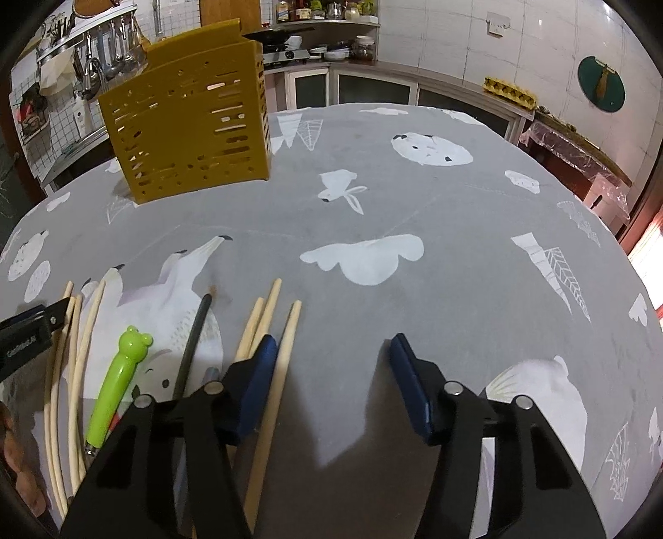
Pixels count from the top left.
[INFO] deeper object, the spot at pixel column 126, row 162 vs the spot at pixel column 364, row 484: The spot at pixel column 126, row 162.
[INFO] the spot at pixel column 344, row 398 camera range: 0.106m.
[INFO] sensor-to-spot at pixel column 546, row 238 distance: 0.178m.
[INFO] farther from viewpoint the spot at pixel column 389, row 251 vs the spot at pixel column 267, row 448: The spot at pixel column 389, row 251.
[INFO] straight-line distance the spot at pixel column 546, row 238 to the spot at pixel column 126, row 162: 0.409m.
